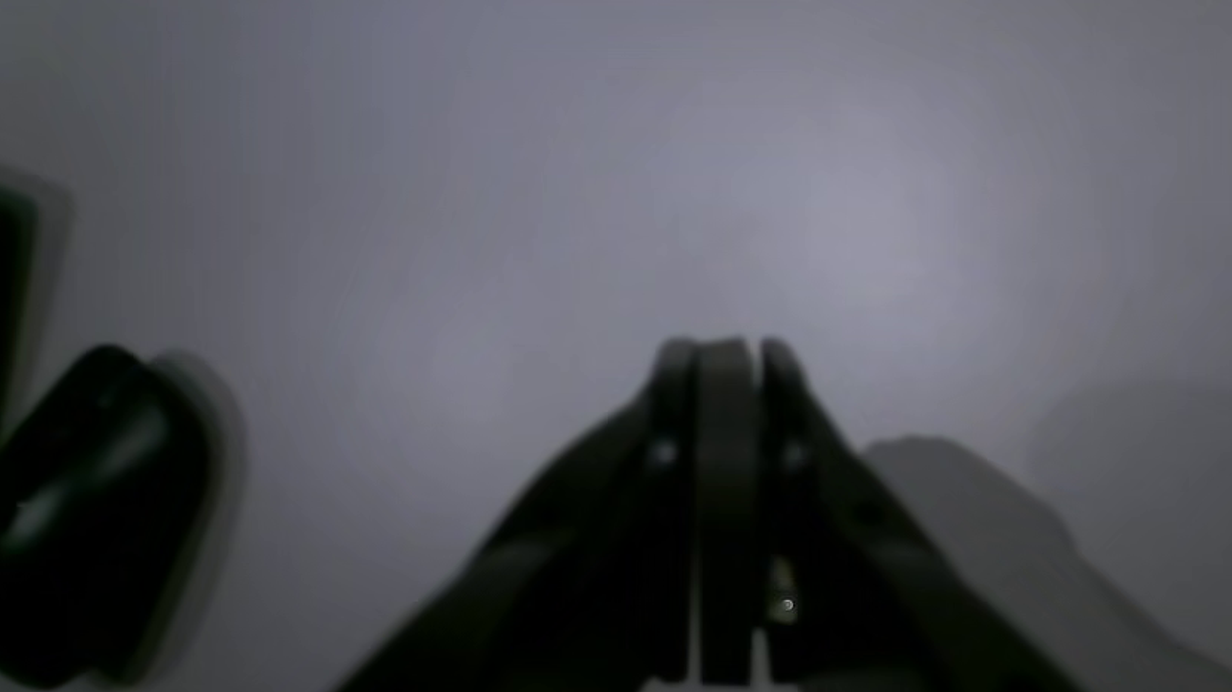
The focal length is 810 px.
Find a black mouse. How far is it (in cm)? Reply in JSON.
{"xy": [92, 492], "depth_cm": 23.7}
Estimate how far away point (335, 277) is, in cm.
22.6
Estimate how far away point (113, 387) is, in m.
0.241
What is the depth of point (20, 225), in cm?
29.8
